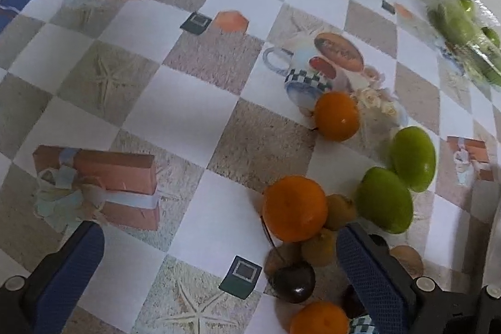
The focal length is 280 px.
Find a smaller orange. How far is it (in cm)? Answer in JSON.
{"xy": [334, 114], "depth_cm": 18.5}
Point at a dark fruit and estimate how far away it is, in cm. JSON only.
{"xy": [294, 283], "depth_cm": 15.2}
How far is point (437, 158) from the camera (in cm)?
21.5
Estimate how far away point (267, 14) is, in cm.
24.7
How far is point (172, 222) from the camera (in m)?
0.174
